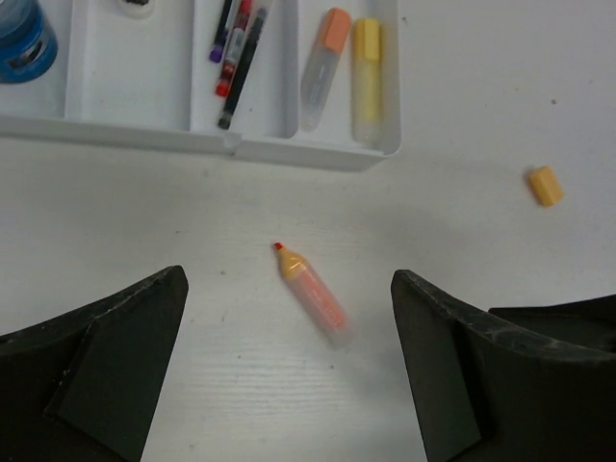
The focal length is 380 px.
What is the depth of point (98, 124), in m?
0.25
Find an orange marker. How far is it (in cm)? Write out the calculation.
Pixel: (302, 279)
Edge pixels: (275, 244), (347, 340)
Size in the image = sqrt((347 - 275)^2 + (340 - 244)^2) = 120 px
True size: about 10.3 cm
Depth = focal length * true size / size in the image = 380 * 10.3 / 120 = 32.6 cm
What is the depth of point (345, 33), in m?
0.34
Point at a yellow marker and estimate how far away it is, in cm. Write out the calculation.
Pixel: (367, 34)
Edge pixels: (353, 81), (381, 81)
Size in the image = 381 - 353 = 28 px
True size: about 2.5 cm
Depth = focal length * true size / size in the image = 380 * 2.5 / 28 = 33.9 cm
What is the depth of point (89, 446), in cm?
8.6
